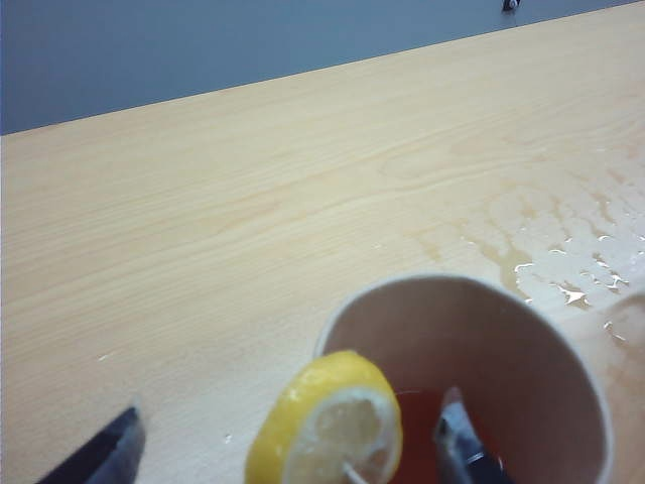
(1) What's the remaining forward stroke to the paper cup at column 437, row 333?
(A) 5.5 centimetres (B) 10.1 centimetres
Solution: A
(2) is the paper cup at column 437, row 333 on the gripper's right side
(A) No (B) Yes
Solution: B
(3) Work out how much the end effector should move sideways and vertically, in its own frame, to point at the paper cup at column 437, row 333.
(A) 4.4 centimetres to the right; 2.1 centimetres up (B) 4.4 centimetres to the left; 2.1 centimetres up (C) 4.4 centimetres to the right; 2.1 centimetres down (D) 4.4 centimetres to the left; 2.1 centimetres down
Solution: C
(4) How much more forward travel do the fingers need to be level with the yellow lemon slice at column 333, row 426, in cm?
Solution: 0.5 centimetres
